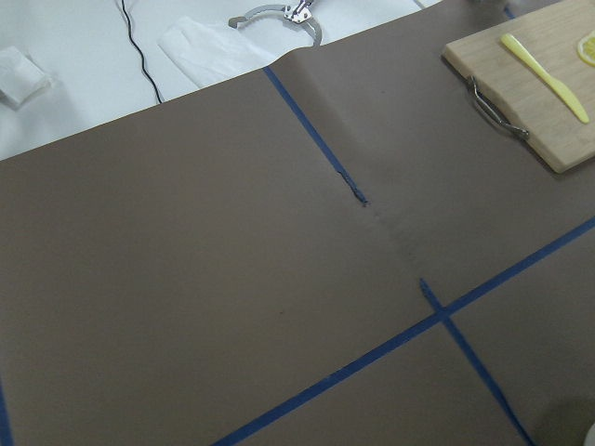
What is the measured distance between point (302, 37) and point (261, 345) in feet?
1.875

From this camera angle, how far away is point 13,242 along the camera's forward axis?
18.05 inches

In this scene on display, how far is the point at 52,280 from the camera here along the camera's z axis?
44.1 cm

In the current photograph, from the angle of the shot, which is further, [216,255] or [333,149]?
[333,149]

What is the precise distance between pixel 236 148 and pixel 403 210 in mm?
214

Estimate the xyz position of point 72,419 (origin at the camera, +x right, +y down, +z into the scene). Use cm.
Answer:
(-20.0, 17.2, 38.2)

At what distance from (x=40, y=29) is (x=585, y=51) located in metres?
0.887

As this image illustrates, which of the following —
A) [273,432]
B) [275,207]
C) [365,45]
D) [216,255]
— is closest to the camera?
[273,432]

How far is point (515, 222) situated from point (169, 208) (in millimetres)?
396

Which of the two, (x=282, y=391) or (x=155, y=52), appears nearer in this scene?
(x=282, y=391)

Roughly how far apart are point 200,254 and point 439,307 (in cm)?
25.7

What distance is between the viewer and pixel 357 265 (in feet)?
1.525

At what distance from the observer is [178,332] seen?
0.423 meters

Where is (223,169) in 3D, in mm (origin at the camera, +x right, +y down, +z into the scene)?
(-89, -67, 515)

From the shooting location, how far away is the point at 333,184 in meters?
0.512

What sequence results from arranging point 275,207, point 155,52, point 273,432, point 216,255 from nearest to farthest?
point 273,432 < point 216,255 < point 275,207 < point 155,52

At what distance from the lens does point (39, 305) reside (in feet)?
1.406

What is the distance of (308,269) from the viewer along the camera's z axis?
460 mm

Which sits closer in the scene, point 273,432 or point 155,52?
point 273,432

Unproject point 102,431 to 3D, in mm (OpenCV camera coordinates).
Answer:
(-171, 181, 379)

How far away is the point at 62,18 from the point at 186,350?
0.691 metres

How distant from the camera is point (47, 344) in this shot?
41.1cm

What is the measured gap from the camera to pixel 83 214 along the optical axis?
0.478 meters
